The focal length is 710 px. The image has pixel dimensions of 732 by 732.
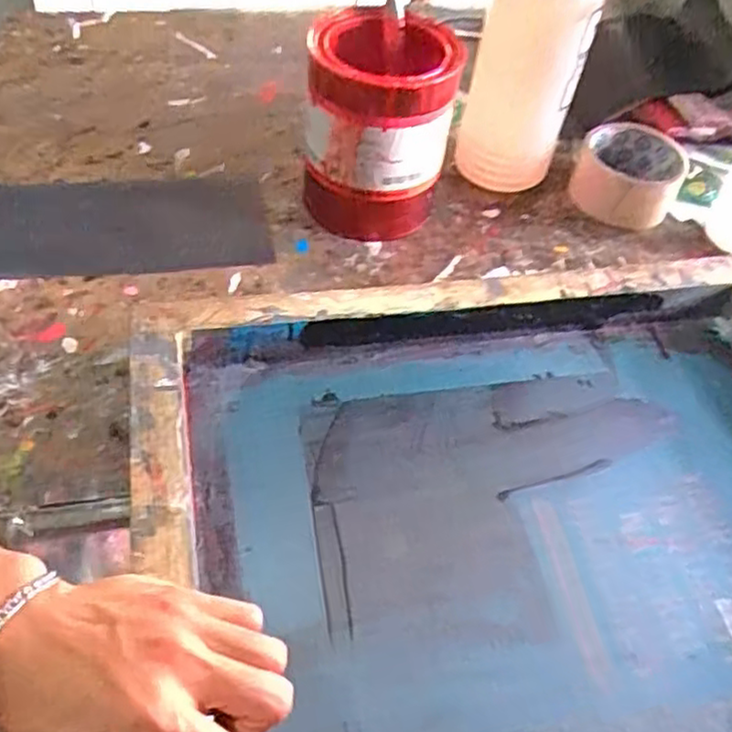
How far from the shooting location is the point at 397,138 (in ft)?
1.633

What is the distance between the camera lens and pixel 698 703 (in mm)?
372

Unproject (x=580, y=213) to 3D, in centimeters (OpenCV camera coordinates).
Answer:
(18.4, -13.1, 61.4)

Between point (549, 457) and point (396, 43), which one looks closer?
point (549, 457)

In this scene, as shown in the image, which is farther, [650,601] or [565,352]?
[565,352]

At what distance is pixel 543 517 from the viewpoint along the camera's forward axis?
16.95 inches

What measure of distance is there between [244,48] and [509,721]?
67.3 centimetres

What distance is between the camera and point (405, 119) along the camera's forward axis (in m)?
0.488

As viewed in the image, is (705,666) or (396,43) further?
(396,43)

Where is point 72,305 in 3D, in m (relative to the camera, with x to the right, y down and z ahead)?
(-0.208, -0.043, 0.496)

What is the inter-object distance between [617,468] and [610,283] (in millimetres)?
136

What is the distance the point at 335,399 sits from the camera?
46.8 cm

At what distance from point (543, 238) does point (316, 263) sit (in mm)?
195

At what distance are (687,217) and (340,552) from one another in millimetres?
446

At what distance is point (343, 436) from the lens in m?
0.451

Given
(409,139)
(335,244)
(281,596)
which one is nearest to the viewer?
(281,596)

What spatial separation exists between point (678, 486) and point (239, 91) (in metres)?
0.529

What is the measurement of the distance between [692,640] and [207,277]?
38.8cm

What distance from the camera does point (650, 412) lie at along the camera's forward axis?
0.481 metres

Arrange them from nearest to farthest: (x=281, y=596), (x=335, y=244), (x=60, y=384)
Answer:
(x=281, y=596)
(x=60, y=384)
(x=335, y=244)

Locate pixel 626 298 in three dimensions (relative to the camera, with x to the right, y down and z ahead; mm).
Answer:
(186, -48, 514)

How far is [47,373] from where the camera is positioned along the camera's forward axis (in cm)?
46.2

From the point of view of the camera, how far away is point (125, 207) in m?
0.618
